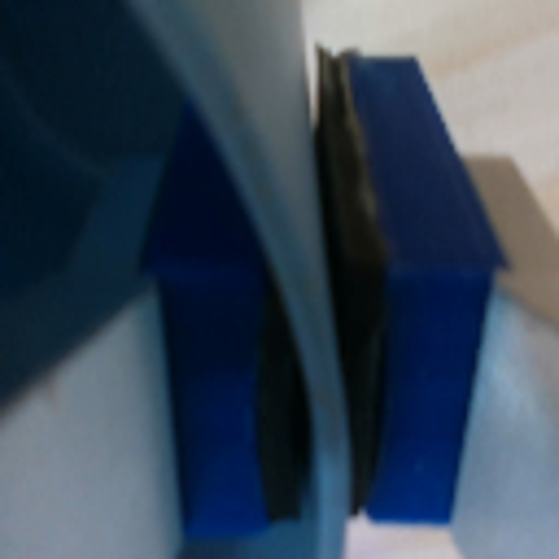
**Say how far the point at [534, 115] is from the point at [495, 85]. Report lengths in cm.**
1.4 centimetres

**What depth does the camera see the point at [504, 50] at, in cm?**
14.4 centimetres

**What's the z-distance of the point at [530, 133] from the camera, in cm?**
15.5 centimetres

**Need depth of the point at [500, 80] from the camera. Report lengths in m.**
0.148 metres

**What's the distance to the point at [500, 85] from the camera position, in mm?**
149 millimetres

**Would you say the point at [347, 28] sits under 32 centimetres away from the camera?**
yes

